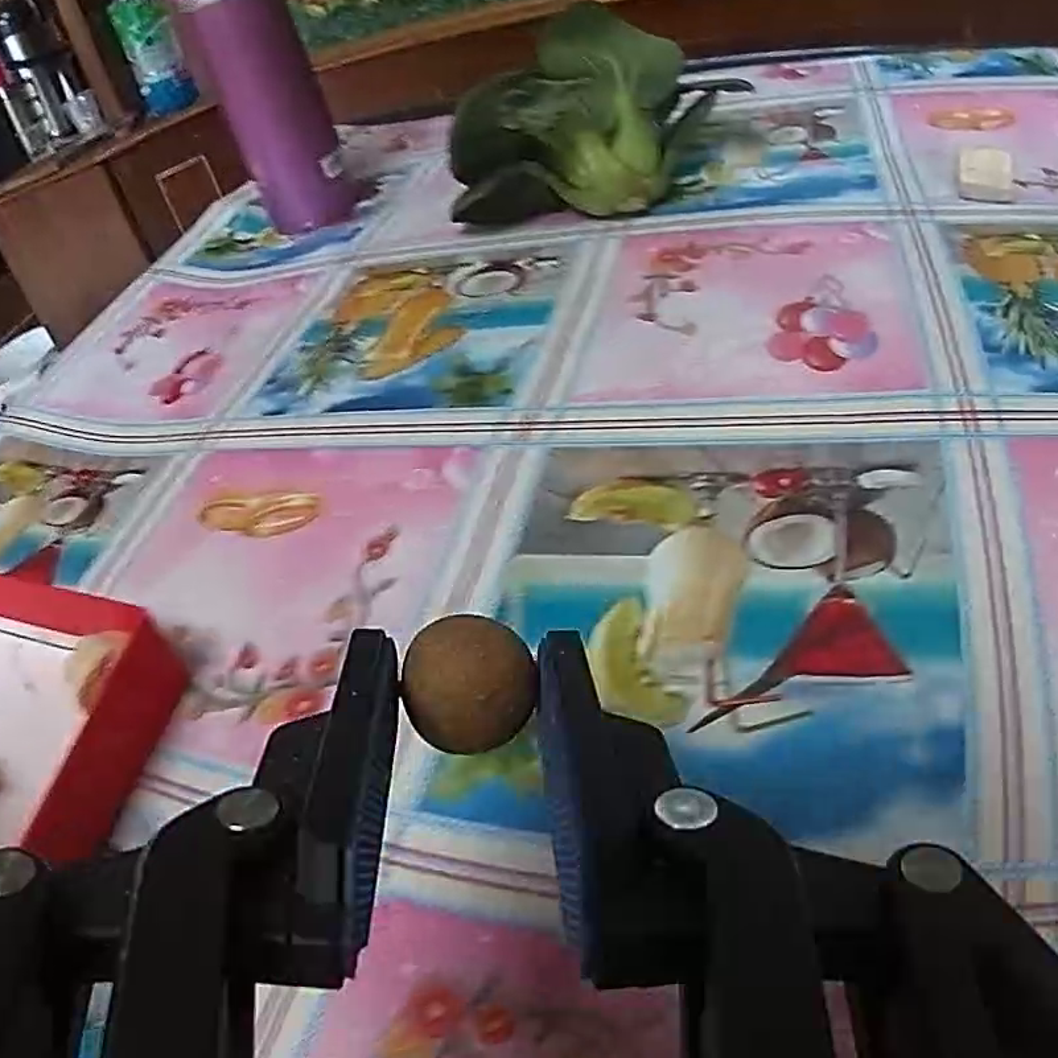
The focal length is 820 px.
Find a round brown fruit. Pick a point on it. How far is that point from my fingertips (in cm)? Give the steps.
Where the fingertips would meet: pixel (472, 667), depth ≈ 12.9 cm
Round brown fruit: pixel (470, 679), depth ≈ 11.1 cm
Ahead = object depth − fingertip depth = 11.1 − 12.9 = -1.8 cm
Right of the fingertips ≈ 0.0 cm
Down from the fingertips ≈ -0.3 cm
Distance = √(ahead² + right² + down²) = √((-1.8)² + 0.0² + (-0.3)²) = 1.8 cm
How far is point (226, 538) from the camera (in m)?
0.277
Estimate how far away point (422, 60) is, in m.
1.220
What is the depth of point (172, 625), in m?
0.250
